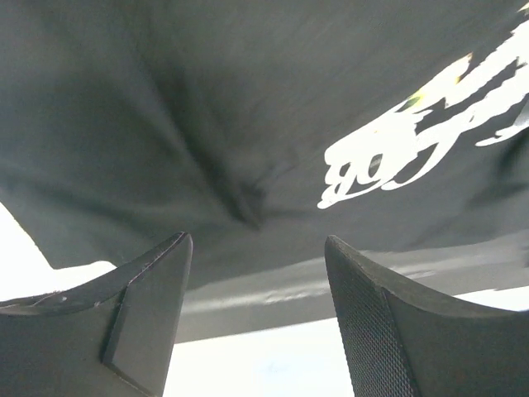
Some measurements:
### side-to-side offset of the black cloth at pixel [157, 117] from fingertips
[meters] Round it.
left by 0.05 meters

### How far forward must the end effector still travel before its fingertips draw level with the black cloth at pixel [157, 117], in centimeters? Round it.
5 centimeters

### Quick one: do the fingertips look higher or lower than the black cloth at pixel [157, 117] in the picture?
lower

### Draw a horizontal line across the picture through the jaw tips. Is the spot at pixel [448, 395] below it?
yes

